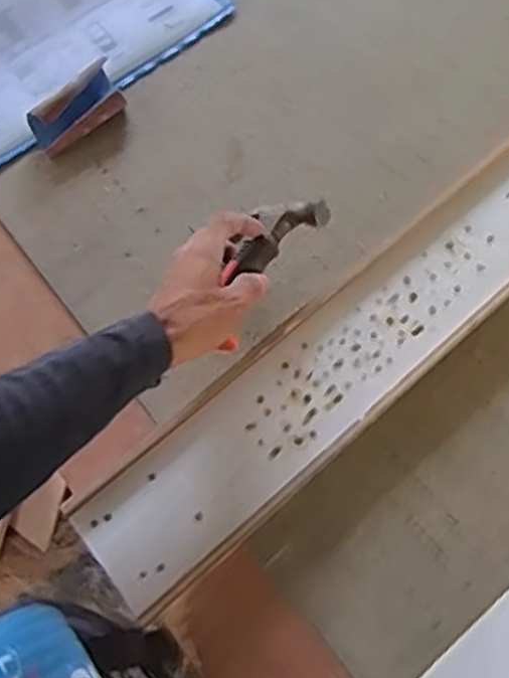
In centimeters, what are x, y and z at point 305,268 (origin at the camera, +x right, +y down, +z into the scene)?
(4.7, -7.1, 70.1)

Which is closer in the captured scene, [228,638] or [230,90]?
[228,638]

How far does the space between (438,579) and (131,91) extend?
541mm

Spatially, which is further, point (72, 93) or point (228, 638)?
point (72, 93)

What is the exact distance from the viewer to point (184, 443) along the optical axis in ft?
2.114

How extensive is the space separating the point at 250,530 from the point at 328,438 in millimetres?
99

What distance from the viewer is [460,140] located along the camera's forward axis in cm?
76.5

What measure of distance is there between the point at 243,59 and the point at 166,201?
190 mm

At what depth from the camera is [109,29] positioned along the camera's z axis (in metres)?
0.762

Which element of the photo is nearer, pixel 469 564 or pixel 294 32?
pixel 469 564

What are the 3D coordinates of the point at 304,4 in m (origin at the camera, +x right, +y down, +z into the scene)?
(0.056, -0.377, 0.784)

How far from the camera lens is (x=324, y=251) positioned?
2.344ft

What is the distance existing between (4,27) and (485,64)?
528 millimetres

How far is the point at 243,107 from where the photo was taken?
0.757 metres

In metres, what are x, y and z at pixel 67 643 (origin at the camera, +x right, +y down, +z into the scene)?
(-0.114, 0.179, 0.482)

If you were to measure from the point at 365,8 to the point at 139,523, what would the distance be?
1.905ft

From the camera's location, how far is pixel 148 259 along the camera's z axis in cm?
70.5

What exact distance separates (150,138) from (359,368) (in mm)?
313

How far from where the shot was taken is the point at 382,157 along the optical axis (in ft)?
2.491

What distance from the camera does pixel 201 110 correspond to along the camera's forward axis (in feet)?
2.471

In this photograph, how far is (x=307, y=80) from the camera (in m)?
0.765
